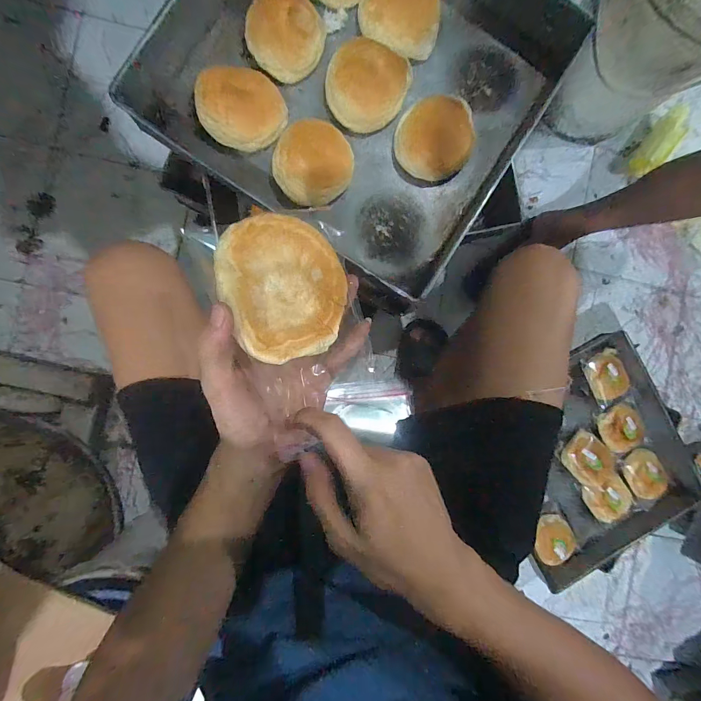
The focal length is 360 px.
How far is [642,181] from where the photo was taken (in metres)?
0.600

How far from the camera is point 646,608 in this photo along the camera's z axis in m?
0.834

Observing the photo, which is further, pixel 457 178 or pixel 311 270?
pixel 457 178

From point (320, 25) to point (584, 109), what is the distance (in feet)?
2.025

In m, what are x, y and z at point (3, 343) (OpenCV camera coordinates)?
(-0.683, -0.013, 0.707)

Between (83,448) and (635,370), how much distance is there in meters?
1.107

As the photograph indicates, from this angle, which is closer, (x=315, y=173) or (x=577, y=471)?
(x=315, y=173)

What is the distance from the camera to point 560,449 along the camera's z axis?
79.3cm

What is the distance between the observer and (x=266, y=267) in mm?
254

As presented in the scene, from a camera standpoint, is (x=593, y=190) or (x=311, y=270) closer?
(x=311, y=270)

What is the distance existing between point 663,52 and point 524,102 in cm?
33.8

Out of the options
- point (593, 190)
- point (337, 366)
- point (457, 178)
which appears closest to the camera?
point (337, 366)

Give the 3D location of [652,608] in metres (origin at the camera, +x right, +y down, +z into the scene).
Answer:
(0.701, 0.600, 0.834)

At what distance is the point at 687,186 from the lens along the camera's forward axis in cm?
54.8

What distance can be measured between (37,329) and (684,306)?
56.41 inches

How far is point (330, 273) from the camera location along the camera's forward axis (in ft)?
0.864

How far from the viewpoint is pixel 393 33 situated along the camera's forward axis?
44.3cm

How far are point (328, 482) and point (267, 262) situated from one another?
156 millimetres

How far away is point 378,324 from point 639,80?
0.645 meters

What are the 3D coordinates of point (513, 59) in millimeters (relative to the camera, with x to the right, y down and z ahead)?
(210, -376, 464)

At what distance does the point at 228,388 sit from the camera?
0.233m

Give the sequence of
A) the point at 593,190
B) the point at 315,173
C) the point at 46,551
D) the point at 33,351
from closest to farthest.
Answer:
the point at 315,173 → the point at 46,551 → the point at 33,351 → the point at 593,190

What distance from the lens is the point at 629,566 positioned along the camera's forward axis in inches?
33.08
